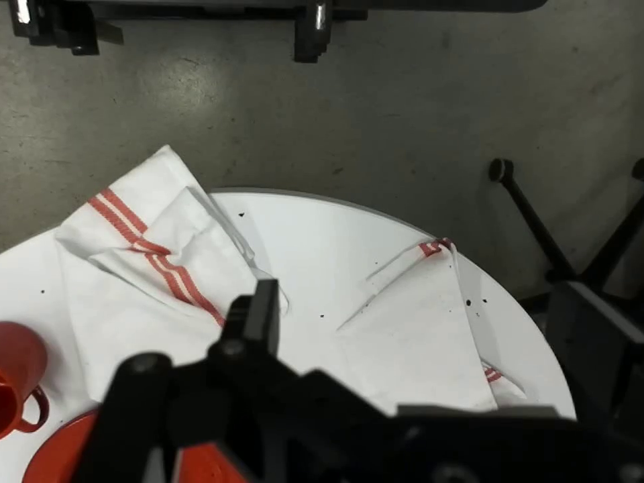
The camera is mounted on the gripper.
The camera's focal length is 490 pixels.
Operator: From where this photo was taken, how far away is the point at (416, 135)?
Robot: 124.6 cm
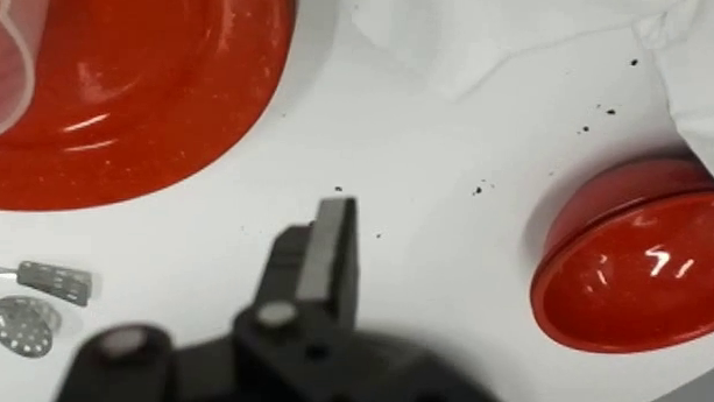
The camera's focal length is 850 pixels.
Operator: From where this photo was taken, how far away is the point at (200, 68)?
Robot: 41.4 cm
